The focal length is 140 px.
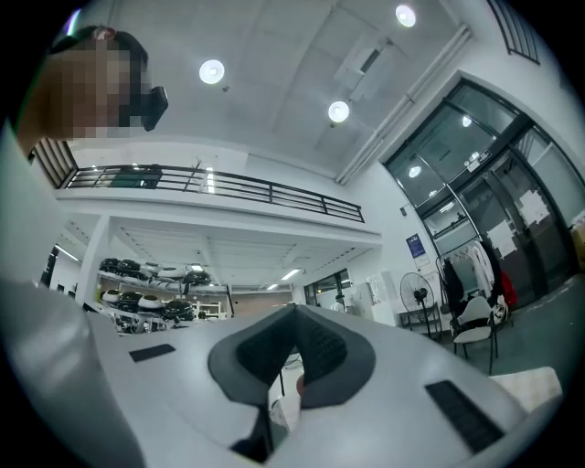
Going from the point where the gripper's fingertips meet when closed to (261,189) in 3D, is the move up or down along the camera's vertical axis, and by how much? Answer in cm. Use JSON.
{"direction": "up", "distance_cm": 108.1}

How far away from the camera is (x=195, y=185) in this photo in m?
2.274

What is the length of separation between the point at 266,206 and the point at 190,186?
1735mm

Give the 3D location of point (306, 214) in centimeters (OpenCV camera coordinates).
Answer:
(21.0, -41.9, 256.5)

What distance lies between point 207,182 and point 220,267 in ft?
8.863

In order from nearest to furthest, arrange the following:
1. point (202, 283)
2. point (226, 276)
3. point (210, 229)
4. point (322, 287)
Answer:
1. point (202, 283)
2. point (210, 229)
3. point (226, 276)
4. point (322, 287)

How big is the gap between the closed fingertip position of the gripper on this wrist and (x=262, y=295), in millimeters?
7746

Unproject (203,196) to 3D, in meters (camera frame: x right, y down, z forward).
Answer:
(-1.471, -0.647, 1.910)

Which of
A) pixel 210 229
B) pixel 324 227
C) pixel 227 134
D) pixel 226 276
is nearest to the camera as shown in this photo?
pixel 210 229

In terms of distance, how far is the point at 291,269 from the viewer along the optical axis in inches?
175.18

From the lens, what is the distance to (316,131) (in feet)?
13.111

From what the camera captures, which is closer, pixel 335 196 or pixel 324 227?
pixel 324 227

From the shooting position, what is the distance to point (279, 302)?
7.126 meters

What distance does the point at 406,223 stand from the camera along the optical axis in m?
2.821

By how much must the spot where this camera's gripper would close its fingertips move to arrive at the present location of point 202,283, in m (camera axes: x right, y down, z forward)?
(-1.272, 0.597, 1.519)

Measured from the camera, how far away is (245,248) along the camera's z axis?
318.1 centimetres

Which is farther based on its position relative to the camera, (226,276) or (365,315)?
(226,276)

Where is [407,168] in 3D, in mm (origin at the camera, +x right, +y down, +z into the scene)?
(3202, -1952, 3067)

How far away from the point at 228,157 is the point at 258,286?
19.486 feet

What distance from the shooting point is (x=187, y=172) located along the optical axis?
2405mm

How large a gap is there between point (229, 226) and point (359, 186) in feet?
13.814

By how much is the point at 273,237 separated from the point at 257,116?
13.088 ft

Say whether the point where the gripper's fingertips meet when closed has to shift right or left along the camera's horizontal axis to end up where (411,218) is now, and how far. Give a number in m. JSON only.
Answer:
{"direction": "right", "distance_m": 2.785}

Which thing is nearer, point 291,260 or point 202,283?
point 202,283

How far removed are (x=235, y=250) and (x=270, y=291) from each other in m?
4.593

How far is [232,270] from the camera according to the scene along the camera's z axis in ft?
14.217

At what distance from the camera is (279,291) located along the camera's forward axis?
7.044 metres
